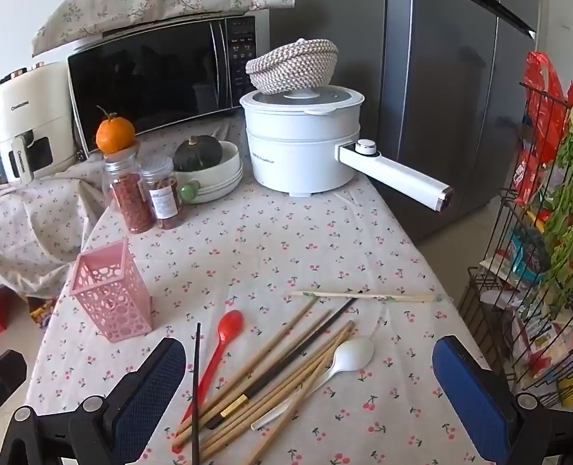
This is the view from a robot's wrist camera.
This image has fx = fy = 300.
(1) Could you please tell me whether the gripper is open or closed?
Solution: The gripper is open, with its jaws spread wide apart.
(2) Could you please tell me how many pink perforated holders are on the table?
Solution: There is one pink perforated holder on the table.
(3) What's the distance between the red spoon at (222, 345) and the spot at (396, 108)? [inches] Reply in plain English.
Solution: The straight-line distance between the red spoon at (222, 345) and the spot at (396, 108) is 22.1 in.
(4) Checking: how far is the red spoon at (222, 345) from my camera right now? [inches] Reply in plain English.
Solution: The depth of the red spoon at (222, 345) is 12.6 in.
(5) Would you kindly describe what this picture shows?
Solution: A gripper reaches over a table with a speckled white cloth, on which chopsticks, a red spoon and a white spoon lie near a pink perforated holder, with jars, a microwave and a white cooker further back.
